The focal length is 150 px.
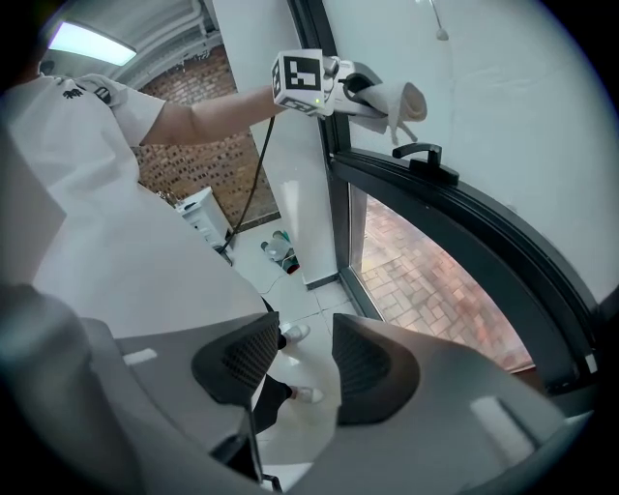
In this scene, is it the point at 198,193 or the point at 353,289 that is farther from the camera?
the point at 198,193

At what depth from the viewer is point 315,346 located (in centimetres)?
79.6

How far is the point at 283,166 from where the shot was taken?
1.746 feet

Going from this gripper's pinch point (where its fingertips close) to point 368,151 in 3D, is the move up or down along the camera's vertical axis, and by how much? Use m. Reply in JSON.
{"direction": "up", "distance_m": 0.340}

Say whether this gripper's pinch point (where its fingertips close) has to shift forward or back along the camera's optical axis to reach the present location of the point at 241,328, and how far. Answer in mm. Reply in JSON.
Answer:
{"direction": "back", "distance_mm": 39}

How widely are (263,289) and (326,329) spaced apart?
0.60 metres

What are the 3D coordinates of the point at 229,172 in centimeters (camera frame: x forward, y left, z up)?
(139.9, 88.2, 80.2)

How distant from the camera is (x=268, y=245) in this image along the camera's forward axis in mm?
1395

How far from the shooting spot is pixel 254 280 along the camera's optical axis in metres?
1.25

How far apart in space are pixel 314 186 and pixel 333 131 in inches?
9.38

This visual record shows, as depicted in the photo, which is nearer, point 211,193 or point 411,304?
point 411,304

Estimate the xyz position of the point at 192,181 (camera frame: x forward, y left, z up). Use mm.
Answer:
(1301, 1304, 715)

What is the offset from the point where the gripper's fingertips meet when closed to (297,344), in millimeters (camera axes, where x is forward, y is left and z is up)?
(716, 71, -580)

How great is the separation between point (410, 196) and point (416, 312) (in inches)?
38.40

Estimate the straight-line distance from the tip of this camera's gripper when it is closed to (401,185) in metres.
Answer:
0.31

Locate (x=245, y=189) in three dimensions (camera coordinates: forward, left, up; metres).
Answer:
(1.573, 0.756, 0.660)

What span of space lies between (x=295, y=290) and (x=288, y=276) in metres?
0.16

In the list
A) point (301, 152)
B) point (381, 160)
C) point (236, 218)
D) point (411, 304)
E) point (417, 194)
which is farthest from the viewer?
point (236, 218)

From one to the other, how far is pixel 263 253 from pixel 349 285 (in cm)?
93.5

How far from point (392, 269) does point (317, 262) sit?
2.205ft

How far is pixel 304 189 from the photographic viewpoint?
0.61m

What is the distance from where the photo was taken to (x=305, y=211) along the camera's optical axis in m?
0.68

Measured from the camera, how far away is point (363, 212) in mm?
736

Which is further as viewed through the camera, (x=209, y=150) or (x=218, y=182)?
(x=218, y=182)

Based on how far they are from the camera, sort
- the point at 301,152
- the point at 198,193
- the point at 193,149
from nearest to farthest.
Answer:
the point at 301,152 → the point at 193,149 → the point at 198,193

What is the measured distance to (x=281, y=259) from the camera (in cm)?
124.3

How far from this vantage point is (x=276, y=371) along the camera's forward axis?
0.72m
